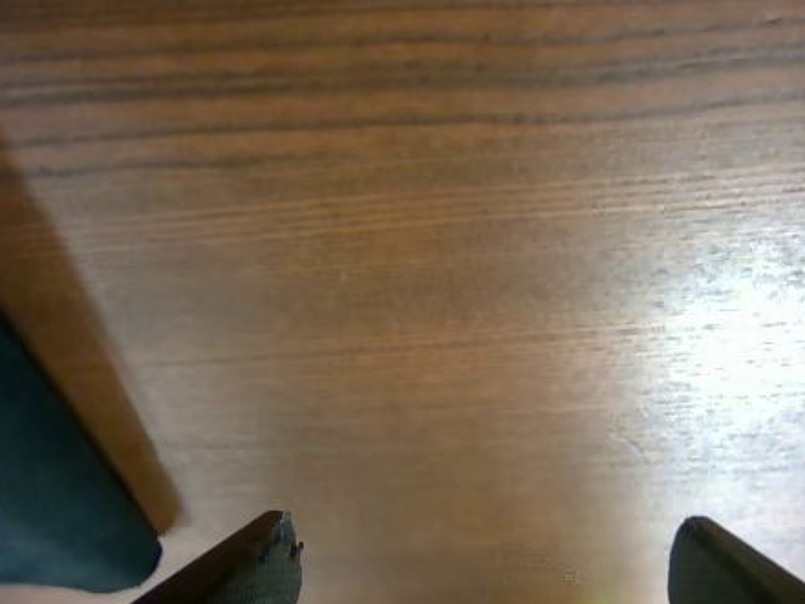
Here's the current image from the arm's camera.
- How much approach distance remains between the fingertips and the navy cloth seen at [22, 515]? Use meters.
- 0.101 meters
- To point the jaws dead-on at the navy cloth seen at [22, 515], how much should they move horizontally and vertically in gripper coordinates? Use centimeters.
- left 17.6 centimeters; down 8.7 centimeters
